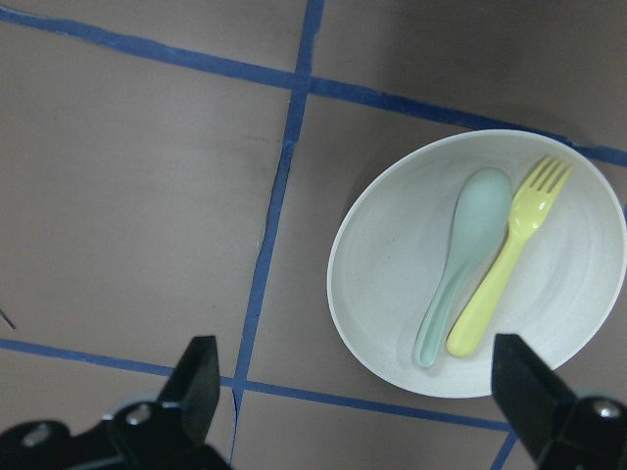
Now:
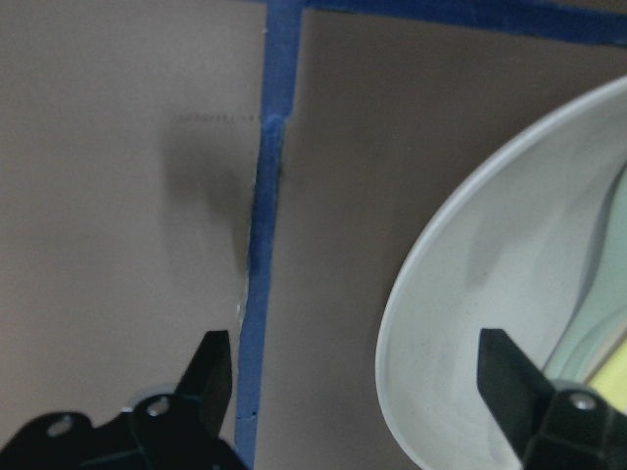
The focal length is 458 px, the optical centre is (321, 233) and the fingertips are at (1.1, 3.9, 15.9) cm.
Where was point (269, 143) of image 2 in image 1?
[285, 154]
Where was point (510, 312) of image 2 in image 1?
[408, 265]
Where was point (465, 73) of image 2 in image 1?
[382, 130]
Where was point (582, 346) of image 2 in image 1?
[447, 289]
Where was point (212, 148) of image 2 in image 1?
[257, 153]
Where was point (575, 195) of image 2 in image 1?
[440, 199]
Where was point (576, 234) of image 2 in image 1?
[442, 221]
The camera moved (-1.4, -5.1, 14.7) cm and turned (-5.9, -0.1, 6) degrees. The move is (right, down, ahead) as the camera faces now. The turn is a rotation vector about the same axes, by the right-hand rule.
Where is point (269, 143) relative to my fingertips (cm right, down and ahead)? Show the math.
Same point in image 1: (285, 154)
Lens distortion: small
Corrected for the turn = (285, 154) rotated by (5.9, 0.1, -6) degrees = (274, 109)
Disparity in y = 109 - 143 = -34 px
Pixels from centre = 109 - 233 = -124 px
Depth = (focal length * move down - pixels from centre * move ahead) / disparity = (458 * (-5.1) - (-124) * 14.7) / (-34) = (-2335.8 - (-1822.8)) / (-34) = -513 / (-34) = 15.1 cm
Right of the camera = (x - centre x) * depth / focal length = (269 - 321) * 15.1 / 458 = -1.7 cm
Down from the camera = (y - centre y) * depth / focal length = (143 - 233) * 15.1 / 458 = -3.0 cm
From the fingertips = (right, down, depth) - fingertips = (-1.7, -3.0, 15.1) - (1.1, 3.9, 15.9) = (-2.8, -6.9, -0.8) cm
Would closing now pinch that exact spot? no
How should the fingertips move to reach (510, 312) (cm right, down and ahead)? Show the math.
Same point in image 1: (408, 265)
Lens distortion: small
Corrected for the turn = (408, 265) rotated by (5.9, 0.1, -6) degrees = (409, 209)
Disparity in y = 209 - 312 = -103 px
Pixels from centre = 209 - 233 = -24 px
Depth = (focal length * move down - pixels from centre * move ahead) / disparity = (458 * (-5.1) - (-24) * 14.7) / (-103) = (-2335.8 - (-352.8)) / (-103) = -1983 / (-103) = 19.3 cm
Right of the camera = (x - centre x) * depth / focal length = (510 - 321) * 19.3 / 458 = 8.0 cm
Down from the camera = (y - centre y) * depth / focal length = (312 - 233) * 19.3 / 458 = 3.3 cm
From the fingertips = (right, down, depth) - fingertips = (8.0, 3.3, 19.3) - (1.1, 3.9, 15.9) = (6.9, -0.6, 3.4) cm
Would closing now pinch that exact spot? no
